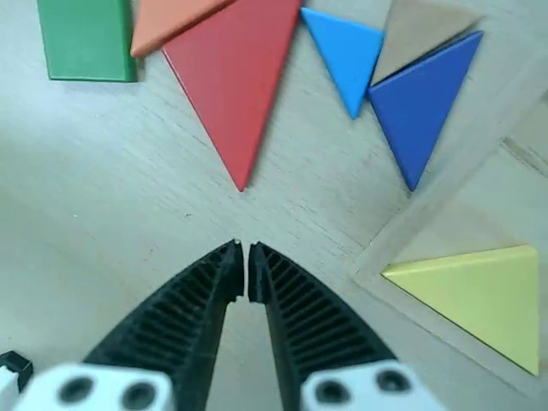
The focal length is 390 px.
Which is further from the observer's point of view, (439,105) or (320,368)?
(439,105)

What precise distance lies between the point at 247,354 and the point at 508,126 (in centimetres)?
16.7

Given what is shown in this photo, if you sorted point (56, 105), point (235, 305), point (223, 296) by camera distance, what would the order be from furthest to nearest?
point (235, 305) > point (56, 105) > point (223, 296)

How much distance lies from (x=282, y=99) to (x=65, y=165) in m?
0.11

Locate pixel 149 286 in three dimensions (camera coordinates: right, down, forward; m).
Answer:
(-0.062, 0.045, 0.203)

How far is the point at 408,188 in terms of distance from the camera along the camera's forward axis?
0.573 ft

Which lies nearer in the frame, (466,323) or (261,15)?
(261,15)

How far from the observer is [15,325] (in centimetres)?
21.7

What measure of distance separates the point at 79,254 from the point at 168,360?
0.14 meters

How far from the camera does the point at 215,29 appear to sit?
0.518 ft

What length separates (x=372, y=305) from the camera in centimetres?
19.7

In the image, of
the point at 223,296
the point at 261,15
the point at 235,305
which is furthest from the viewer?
the point at 235,305

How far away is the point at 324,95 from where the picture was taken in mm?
167

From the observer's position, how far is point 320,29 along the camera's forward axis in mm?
155

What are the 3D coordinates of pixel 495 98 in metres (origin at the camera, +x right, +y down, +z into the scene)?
(0.093, -0.042, 0.161)

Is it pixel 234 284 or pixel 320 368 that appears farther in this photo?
pixel 234 284

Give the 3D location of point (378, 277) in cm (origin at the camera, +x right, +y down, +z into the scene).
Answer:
(5.1, 3.7, 18.4)

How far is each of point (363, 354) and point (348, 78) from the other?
112mm

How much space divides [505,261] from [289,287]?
0.12 metres

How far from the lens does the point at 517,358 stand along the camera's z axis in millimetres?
191

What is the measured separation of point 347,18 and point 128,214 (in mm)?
133

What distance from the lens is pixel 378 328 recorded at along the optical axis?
201 millimetres

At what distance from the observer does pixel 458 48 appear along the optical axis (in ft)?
0.50
